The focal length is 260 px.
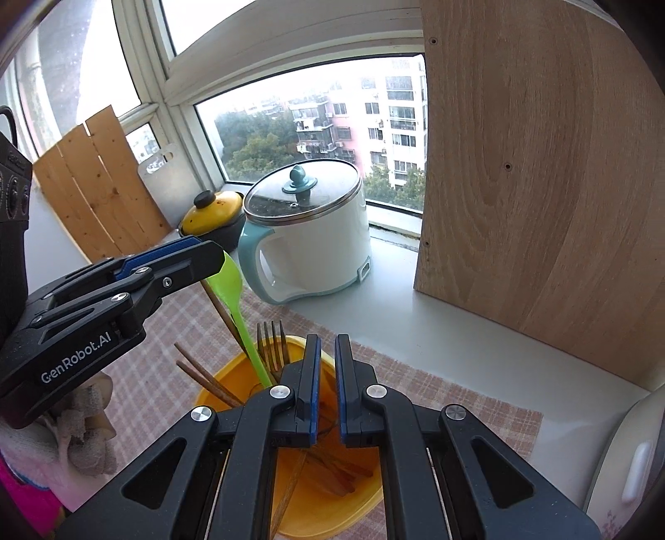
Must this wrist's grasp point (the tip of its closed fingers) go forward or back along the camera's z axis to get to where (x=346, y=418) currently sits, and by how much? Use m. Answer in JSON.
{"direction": "back", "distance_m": 0.059}

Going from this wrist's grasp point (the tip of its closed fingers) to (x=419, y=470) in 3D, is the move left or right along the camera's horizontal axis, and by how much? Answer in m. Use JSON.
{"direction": "right", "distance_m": 0.021}

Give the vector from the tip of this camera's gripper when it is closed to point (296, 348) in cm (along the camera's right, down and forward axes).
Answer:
(-2.4, 1.7, 5.6)

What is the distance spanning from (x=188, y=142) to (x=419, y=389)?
31.87 inches

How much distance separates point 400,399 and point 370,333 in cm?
26.5

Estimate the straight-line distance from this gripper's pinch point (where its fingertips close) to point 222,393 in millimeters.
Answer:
98

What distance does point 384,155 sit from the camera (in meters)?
0.40

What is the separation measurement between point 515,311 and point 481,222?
0.435 feet

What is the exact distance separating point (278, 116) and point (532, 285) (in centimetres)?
54.1

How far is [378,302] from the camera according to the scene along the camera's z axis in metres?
0.37

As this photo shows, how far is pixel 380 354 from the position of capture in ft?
1.01

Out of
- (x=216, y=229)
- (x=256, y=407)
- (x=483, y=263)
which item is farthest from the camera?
(x=216, y=229)

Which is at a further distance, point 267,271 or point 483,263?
point 267,271

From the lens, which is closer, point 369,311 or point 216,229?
point 369,311

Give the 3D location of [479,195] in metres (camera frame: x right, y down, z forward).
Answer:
(0.160, -0.085, 0.227)

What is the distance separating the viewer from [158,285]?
10.0cm

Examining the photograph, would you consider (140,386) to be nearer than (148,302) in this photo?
No

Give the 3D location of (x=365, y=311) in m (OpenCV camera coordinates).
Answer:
(0.054, 0.050, 0.359)

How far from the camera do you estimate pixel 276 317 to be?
0.38 meters

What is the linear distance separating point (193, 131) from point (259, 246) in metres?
0.57

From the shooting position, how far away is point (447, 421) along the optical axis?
0.06 metres

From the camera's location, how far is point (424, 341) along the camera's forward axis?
30.8 centimetres

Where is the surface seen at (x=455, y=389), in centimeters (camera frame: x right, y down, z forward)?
(15.0, 13.4, 25.4)

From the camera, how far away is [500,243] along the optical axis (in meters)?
0.24

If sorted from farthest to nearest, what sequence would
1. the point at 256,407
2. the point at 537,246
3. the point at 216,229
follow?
the point at 216,229
the point at 537,246
the point at 256,407

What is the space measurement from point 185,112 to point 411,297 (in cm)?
74.2

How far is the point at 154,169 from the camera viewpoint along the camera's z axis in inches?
21.80
